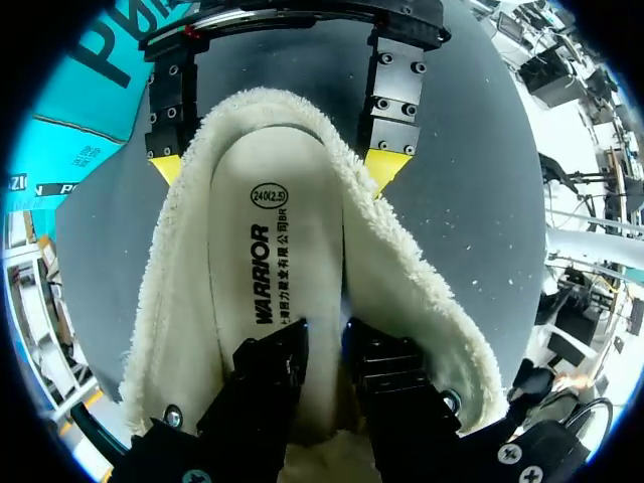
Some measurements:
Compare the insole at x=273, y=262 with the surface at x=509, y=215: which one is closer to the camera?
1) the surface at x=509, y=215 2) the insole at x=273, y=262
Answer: 2)
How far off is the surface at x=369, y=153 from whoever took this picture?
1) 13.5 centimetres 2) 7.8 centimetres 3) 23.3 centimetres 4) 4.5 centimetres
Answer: 2)
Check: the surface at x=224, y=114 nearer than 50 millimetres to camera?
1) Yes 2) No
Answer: 2)
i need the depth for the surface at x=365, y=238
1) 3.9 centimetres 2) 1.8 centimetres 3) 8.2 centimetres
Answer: 3)
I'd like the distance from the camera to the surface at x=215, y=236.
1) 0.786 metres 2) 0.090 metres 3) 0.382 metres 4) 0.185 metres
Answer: 2)
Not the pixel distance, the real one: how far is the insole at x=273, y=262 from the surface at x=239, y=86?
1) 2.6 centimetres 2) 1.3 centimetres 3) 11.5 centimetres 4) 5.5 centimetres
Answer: 3)
